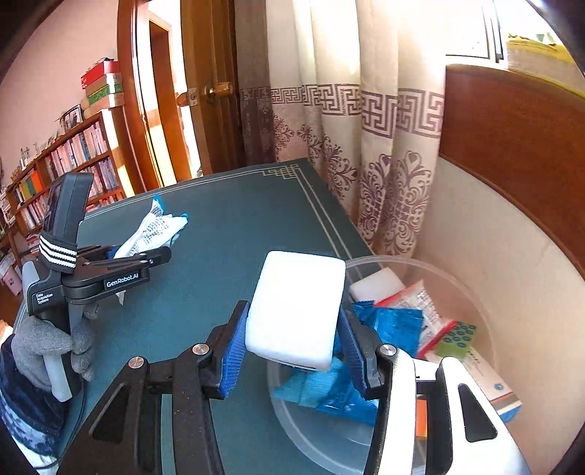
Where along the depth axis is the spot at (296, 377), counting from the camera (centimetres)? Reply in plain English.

About 13.8 cm from the camera.

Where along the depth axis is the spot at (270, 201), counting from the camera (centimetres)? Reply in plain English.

About 40.0 cm from the camera.

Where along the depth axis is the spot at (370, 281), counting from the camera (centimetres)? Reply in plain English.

About 21.9 cm from the camera.

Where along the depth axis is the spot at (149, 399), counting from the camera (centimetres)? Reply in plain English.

About 5.3 cm from the camera.

